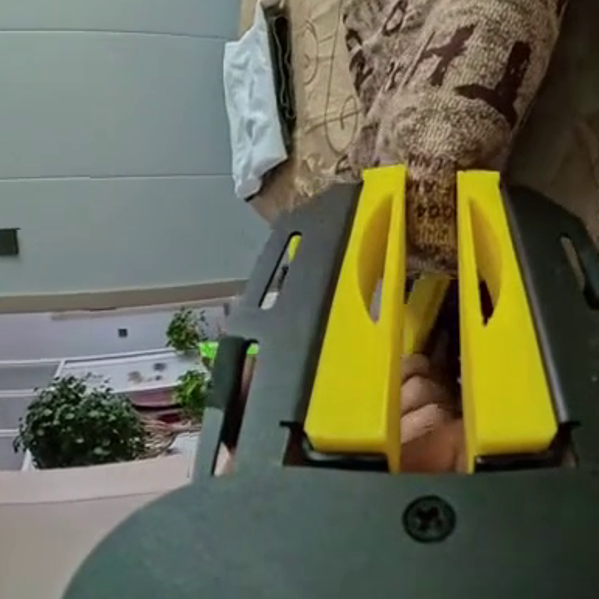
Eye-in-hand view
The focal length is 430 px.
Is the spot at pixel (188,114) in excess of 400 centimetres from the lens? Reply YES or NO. NO.
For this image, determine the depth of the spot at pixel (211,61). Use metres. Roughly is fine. I'd estimate 1.63 metres.
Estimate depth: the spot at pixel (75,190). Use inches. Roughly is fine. It's about 62 inches away.
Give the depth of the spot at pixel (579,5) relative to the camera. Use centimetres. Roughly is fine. About 20 centimetres from the camera.
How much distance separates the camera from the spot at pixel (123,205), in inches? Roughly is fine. That's 65 inches.
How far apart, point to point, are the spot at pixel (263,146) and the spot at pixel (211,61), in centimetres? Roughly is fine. Best guess: 110 centimetres.
